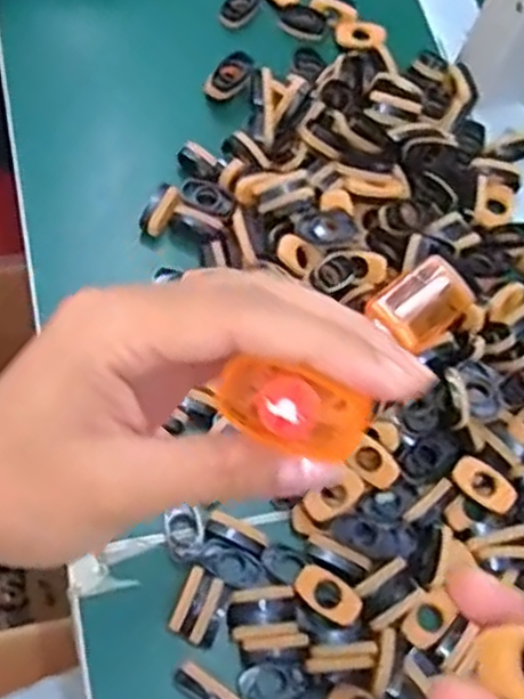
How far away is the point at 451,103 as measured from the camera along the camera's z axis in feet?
1.796

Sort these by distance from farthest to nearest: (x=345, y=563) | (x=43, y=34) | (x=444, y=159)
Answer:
1. (x=43, y=34)
2. (x=444, y=159)
3. (x=345, y=563)

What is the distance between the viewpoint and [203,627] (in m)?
0.401

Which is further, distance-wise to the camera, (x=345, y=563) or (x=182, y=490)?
(x=345, y=563)

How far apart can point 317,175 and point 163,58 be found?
27.8 cm

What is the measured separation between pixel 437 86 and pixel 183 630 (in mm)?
376

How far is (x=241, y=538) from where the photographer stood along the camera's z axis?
17.07 inches

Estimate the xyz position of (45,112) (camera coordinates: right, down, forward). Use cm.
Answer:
(-18.6, -20.2, 69.0)

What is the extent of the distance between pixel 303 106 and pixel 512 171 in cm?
13.7

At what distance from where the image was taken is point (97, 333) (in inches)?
8.00

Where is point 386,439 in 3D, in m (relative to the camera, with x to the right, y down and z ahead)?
(0.063, 0.047, 0.446)

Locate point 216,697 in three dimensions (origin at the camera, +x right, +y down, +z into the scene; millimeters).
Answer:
(-23, 165, 396)

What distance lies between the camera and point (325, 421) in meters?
0.199

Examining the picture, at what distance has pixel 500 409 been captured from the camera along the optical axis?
0.468 metres

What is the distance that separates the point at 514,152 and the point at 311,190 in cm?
15.2

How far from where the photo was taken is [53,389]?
8.01 inches

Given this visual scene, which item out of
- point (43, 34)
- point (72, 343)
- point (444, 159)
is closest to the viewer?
point (72, 343)

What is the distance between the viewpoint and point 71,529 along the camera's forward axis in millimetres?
213

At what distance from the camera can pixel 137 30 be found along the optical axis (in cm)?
68.8

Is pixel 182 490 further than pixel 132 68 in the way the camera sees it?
No

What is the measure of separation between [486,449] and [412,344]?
7.2 centimetres

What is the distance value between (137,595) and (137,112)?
44.2 centimetres

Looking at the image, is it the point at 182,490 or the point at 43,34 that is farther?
the point at 43,34
